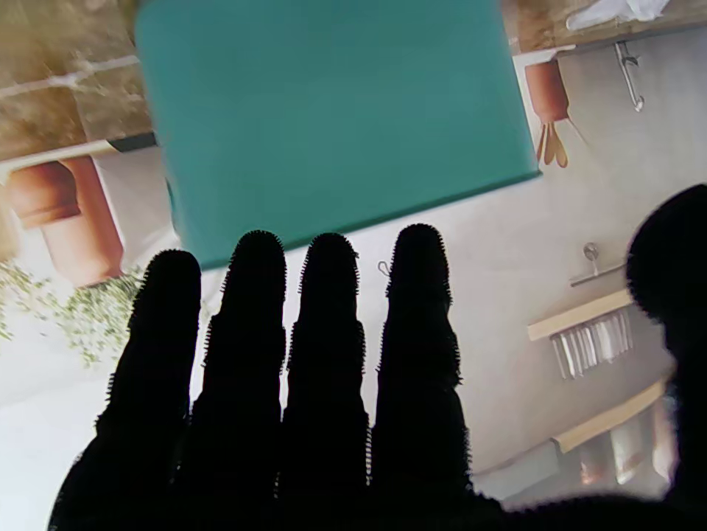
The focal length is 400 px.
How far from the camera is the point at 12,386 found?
1.550ft

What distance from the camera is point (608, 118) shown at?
771 millimetres

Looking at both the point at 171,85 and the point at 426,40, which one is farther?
the point at 426,40

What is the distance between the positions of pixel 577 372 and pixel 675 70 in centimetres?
61.3

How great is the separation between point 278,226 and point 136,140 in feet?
1.253

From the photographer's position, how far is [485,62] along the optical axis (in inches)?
10.11

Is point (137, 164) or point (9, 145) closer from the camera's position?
point (9, 145)

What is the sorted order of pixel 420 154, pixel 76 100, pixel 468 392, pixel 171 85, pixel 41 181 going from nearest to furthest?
1. pixel 171 85
2. pixel 420 154
3. pixel 76 100
4. pixel 41 181
5. pixel 468 392

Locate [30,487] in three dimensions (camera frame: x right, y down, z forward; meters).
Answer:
(-0.421, 0.290, 0.485)

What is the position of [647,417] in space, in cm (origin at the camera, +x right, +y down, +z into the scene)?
(57.1, 29.6, 83.2)

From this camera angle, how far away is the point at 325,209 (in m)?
0.208

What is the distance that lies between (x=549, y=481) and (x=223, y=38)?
2.822ft

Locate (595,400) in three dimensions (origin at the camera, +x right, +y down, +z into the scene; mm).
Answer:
(442, 247, 780)

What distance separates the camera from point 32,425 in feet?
1.585

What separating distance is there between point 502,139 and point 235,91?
0.163 m

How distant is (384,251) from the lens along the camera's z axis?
647mm

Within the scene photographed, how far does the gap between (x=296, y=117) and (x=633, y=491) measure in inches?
39.36

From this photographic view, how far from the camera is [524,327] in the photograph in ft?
2.366

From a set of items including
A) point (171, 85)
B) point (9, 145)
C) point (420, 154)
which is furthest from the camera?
point (9, 145)

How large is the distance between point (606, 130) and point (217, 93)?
2.611 ft

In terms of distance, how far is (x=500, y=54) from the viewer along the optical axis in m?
0.263

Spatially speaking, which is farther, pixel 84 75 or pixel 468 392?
pixel 468 392

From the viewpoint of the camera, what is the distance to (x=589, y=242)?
76.0 centimetres
